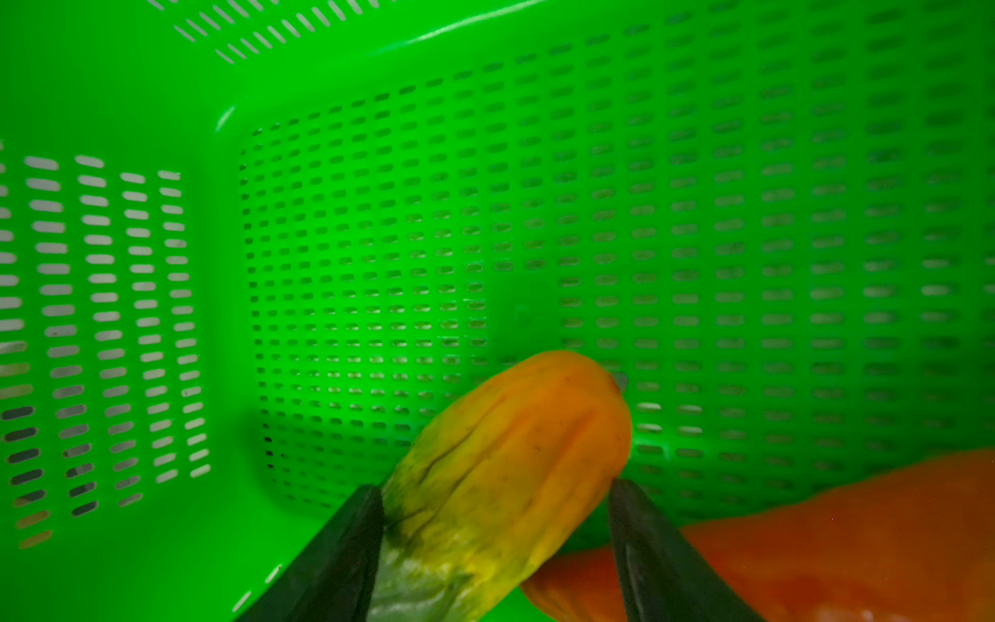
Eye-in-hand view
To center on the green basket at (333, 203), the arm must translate left.
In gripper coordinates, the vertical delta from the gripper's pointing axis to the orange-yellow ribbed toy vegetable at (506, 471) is 9 mm up.
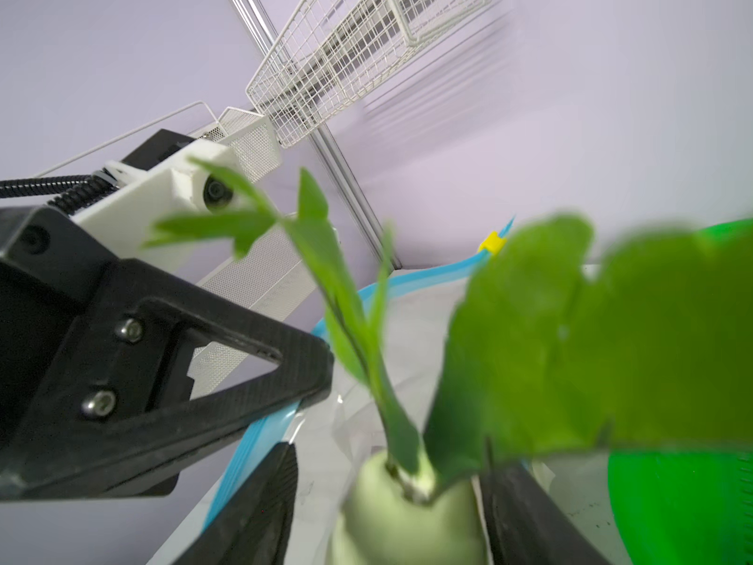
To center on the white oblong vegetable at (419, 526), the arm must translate right.
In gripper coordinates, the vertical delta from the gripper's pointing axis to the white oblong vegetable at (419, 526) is 8 mm down.
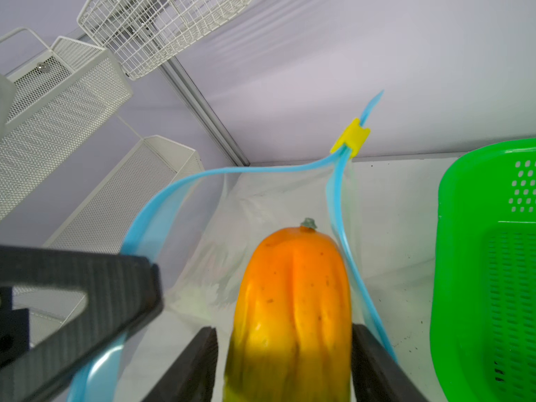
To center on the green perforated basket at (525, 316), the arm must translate right.
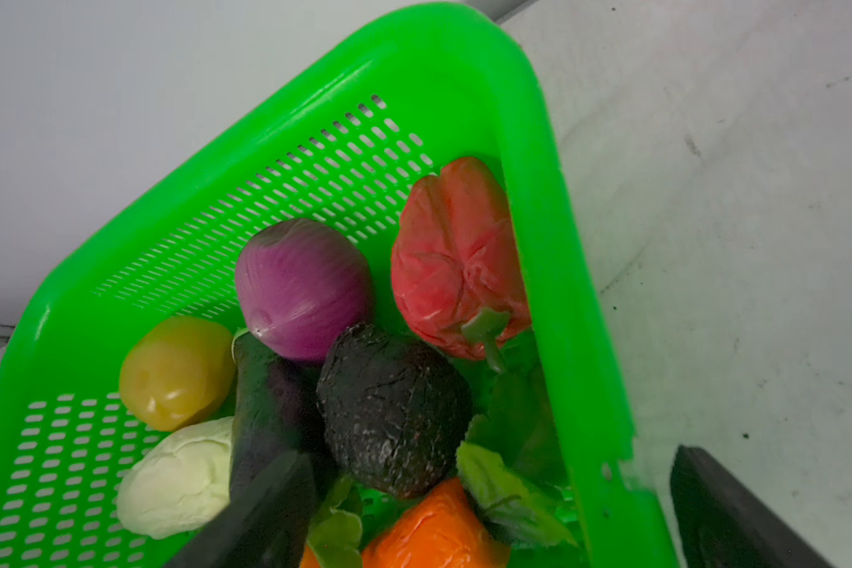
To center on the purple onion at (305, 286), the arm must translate left.
